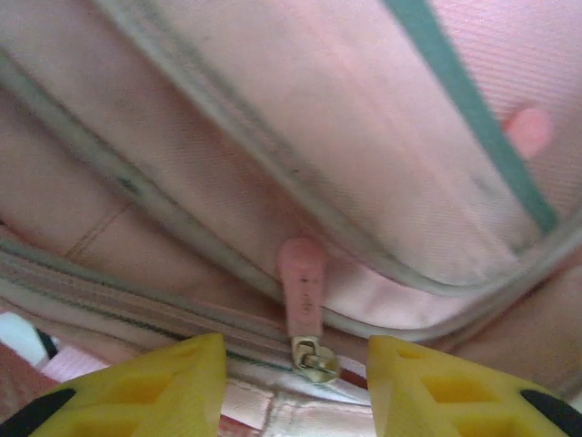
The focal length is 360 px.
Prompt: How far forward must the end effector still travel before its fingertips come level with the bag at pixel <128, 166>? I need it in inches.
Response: 0.7 inches along the approach axis.

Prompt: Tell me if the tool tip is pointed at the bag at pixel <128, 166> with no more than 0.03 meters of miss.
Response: No

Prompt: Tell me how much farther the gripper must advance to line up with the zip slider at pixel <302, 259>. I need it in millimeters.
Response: Something like 18 millimeters.

